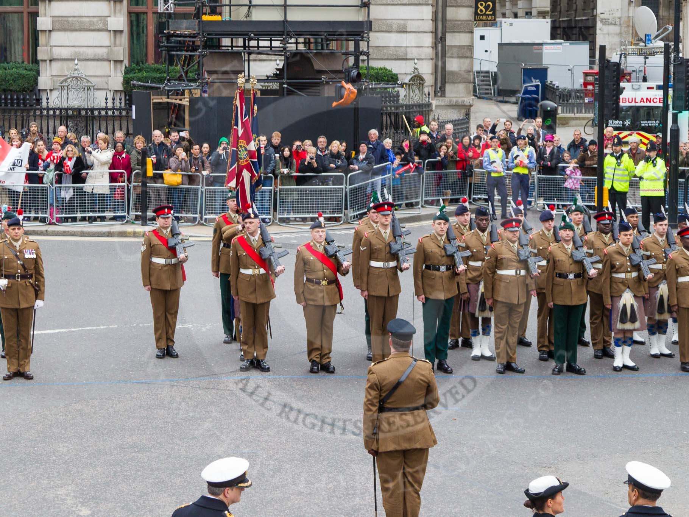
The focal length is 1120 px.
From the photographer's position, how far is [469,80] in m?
33.8

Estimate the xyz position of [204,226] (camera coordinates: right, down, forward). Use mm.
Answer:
(-2483, -573, 20030)

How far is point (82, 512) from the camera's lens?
826 centimetres

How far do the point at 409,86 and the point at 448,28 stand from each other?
5933 mm

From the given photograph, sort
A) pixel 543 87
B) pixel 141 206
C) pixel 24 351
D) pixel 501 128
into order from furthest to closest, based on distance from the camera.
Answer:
pixel 543 87 → pixel 501 128 → pixel 141 206 → pixel 24 351

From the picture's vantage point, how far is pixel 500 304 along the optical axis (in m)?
12.2

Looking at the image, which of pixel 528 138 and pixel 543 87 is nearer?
pixel 528 138

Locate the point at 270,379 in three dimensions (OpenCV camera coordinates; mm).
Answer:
(-766, 1254, 11642)

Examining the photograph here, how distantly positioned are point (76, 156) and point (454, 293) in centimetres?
976

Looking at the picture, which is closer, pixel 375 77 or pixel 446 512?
pixel 446 512

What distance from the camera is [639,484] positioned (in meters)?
5.92

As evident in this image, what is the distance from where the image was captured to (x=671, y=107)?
92.9 feet

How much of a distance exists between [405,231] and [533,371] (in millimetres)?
3830

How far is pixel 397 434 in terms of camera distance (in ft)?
25.3

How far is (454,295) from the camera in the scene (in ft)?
40.2

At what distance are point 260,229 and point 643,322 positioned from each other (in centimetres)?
430

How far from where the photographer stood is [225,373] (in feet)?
39.0

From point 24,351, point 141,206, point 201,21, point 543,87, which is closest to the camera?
point 24,351

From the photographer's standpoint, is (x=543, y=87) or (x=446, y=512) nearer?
(x=446, y=512)

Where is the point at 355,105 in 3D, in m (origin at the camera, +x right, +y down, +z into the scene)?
(0.23, -3.14, 23.01)

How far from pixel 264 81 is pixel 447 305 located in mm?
13255

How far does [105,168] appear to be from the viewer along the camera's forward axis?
20.1 m

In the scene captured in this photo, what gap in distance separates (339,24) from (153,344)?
12918mm
